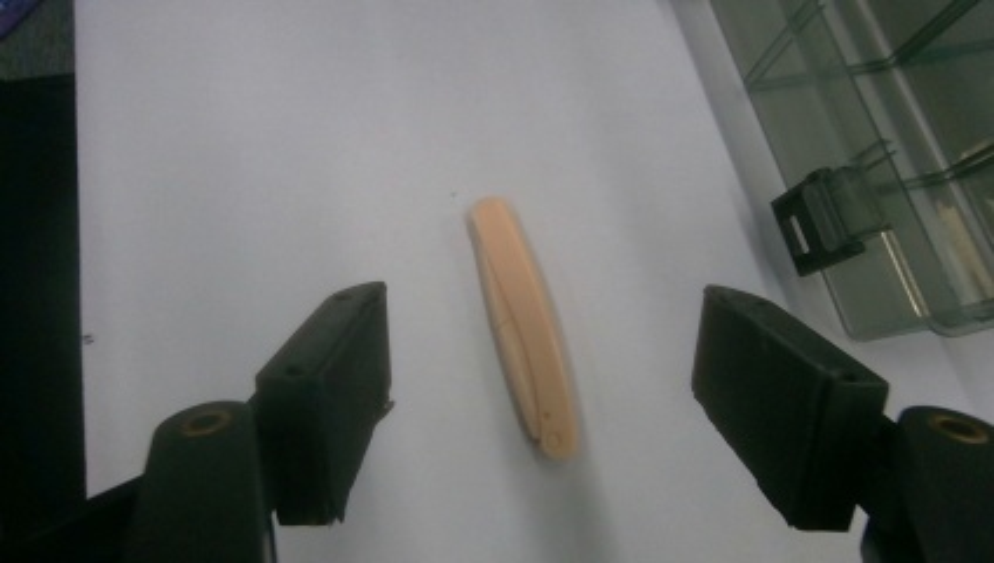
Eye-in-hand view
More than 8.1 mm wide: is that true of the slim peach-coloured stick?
yes
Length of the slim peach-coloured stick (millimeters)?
About 81 mm, I think.
